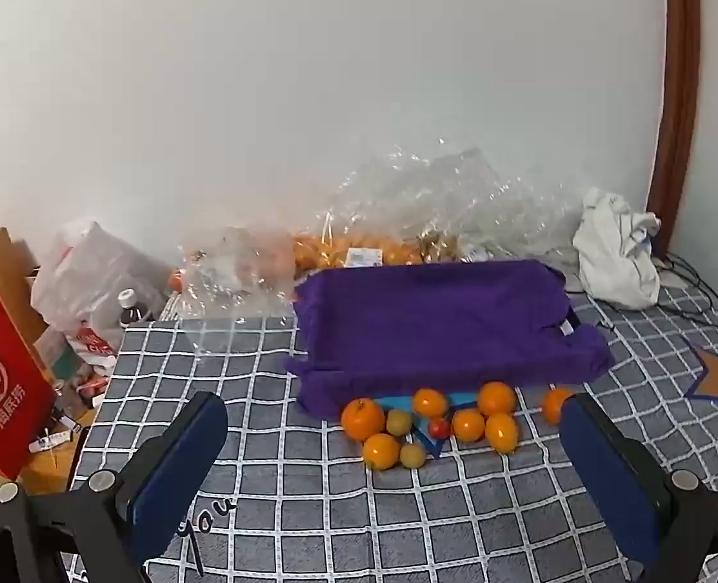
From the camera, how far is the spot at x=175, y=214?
673 millimeters.
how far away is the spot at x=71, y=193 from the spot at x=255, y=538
724 millimeters.
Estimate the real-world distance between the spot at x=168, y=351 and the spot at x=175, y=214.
302 millimeters.
